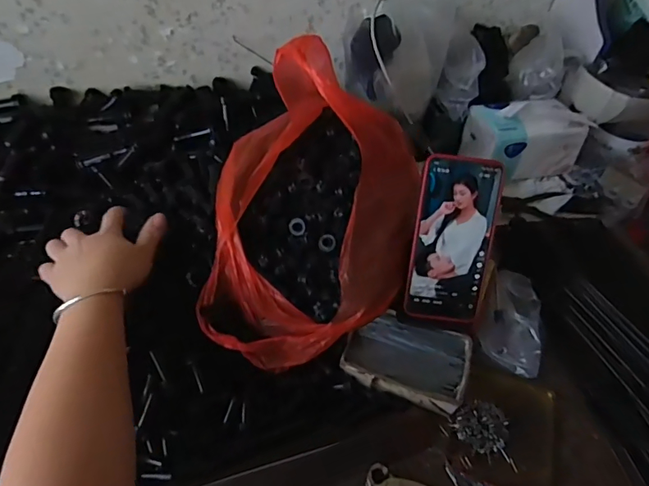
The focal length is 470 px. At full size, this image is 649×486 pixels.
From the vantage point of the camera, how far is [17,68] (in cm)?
61.8

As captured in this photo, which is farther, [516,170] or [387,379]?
[516,170]

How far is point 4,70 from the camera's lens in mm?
619

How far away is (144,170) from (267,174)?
0.638 feet

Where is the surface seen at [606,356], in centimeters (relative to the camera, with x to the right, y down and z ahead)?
(30.1, 12.1, 48.9)

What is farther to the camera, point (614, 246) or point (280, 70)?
point (614, 246)

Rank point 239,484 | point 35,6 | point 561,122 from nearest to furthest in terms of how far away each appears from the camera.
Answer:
1. point 239,484
2. point 35,6
3. point 561,122

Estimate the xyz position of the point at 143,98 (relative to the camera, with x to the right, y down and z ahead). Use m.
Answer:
(-0.253, -0.201, 0.670)

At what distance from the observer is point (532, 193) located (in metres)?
0.690

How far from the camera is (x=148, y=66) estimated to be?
2.172 ft

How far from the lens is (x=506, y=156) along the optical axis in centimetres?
64.5

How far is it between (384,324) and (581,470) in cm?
24.1

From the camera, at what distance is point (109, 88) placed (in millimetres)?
664

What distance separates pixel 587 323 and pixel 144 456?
1.559ft

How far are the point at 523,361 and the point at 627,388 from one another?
0.103m

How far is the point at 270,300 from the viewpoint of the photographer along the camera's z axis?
1.531ft

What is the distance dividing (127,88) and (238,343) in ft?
1.375

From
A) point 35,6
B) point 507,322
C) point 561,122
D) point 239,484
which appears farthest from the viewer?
point 561,122

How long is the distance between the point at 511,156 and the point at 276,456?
0.487m

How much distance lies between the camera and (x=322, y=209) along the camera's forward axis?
0.503 m

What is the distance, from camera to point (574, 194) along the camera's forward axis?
0.706 m

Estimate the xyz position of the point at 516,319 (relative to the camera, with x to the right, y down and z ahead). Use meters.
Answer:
(0.217, 0.086, 0.522)

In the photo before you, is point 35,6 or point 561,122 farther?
point 561,122
